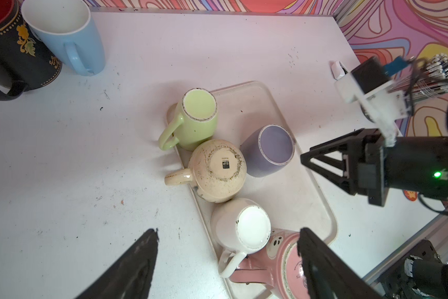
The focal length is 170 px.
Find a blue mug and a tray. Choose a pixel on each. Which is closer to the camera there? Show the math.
Blue mug: at (56, 13), depth ~ 28.9 cm
Tray: at (288, 194), depth ~ 38.3 cm
Compare the depths: 28.9 < 38.3
Closer: blue mug
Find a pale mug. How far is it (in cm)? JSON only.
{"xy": [193, 125], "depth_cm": 27.1}
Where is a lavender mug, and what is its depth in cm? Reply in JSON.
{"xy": [267, 148], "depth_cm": 30.6}
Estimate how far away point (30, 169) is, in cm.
27.6
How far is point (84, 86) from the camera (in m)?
0.340
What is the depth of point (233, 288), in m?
0.300
